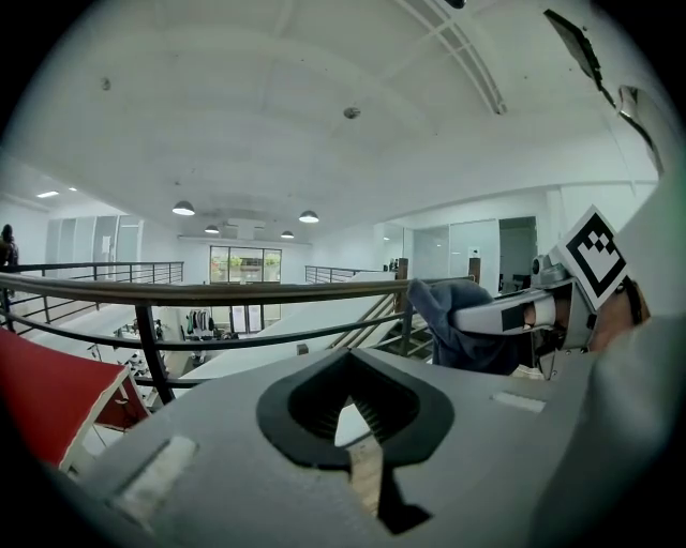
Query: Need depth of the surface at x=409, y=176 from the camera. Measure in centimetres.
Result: 272.7 centimetres or so.
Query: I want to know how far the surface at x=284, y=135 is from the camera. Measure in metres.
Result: Roughly 2.520 metres.
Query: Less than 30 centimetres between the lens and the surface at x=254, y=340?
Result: No.
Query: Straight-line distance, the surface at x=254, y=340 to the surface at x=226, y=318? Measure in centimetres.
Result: My estimate is 832.8 centimetres.
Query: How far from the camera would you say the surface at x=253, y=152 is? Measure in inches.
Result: It's 110.9 inches away.
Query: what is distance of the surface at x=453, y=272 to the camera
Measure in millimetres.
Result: Around 3901 millimetres.
